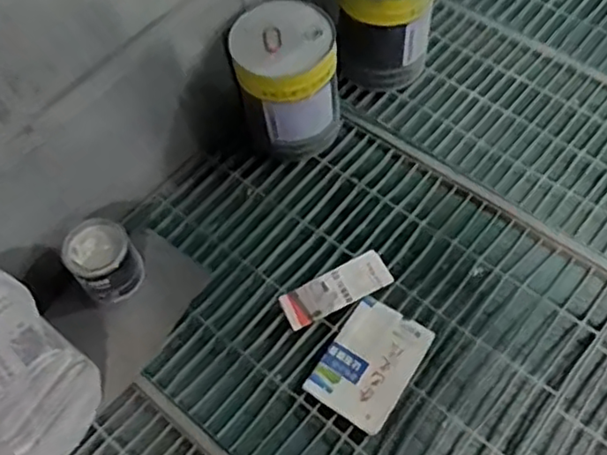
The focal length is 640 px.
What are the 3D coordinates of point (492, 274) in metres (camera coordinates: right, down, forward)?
(0.476, 0.119, 1.608)

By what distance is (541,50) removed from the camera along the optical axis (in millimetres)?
1923

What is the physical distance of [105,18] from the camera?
1.330 meters

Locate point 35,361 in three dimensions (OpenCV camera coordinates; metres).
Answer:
(-0.524, 0.262, 1.250)

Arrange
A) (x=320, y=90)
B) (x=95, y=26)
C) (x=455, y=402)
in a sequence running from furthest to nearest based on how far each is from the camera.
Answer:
(x=320, y=90) > (x=455, y=402) > (x=95, y=26)

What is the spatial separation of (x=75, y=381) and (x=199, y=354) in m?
0.295

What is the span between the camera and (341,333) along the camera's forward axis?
1.542 m

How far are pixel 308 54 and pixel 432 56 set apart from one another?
0.530 meters

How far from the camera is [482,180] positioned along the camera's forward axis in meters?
1.720

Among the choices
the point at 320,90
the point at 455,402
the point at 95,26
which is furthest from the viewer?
the point at 320,90

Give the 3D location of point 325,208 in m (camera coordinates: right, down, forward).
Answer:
(0.062, -0.053, 1.770)

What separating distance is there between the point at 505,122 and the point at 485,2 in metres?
0.460

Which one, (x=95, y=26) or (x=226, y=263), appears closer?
(x=95, y=26)

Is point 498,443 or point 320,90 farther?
point 320,90

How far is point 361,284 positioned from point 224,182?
20.15 inches

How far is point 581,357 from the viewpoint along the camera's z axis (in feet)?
4.849

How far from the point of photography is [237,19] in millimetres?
1604

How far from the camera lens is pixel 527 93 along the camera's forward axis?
1852 mm

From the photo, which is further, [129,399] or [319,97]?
[319,97]

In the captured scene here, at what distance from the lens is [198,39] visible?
1.617 metres

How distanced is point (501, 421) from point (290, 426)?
18.87 inches

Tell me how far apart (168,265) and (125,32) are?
0.602m

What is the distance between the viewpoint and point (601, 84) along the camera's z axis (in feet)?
6.053
